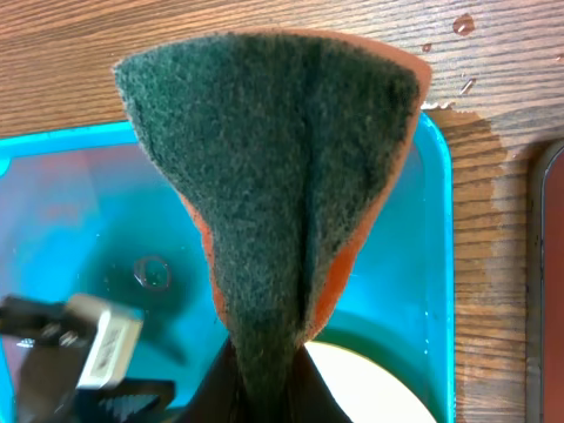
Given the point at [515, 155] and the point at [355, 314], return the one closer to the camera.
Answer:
The point at [515, 155] is in front.
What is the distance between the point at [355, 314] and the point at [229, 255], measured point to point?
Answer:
~8 inches
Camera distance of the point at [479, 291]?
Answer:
Close to 10 inches.
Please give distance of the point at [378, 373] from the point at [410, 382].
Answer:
I get 1 inch.
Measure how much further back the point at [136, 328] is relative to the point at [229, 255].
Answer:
I'd say 6 inches.
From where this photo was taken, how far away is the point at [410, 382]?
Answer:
Around 10 inches.
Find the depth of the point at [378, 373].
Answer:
I'd say 10 inches.
